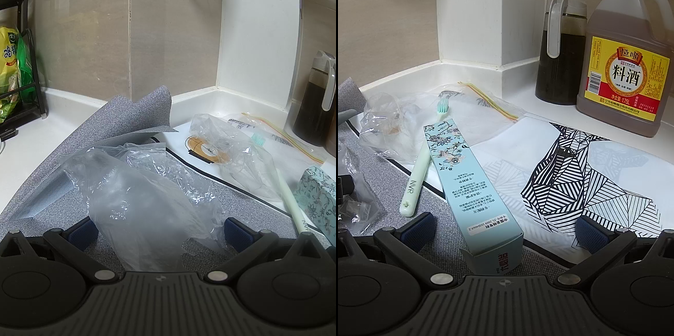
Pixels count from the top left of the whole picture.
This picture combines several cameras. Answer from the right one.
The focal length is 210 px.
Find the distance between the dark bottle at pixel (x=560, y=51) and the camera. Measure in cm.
Its depth is about 28.2 centimeters.
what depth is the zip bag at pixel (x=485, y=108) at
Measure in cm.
About 28.6 centimeters.
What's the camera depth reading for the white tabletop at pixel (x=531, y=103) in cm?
It's 35.0 centimeters away.
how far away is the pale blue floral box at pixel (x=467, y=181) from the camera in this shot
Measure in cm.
Close to 11.9 centimeters.
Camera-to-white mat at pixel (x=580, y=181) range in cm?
17.8 centimeters or so.
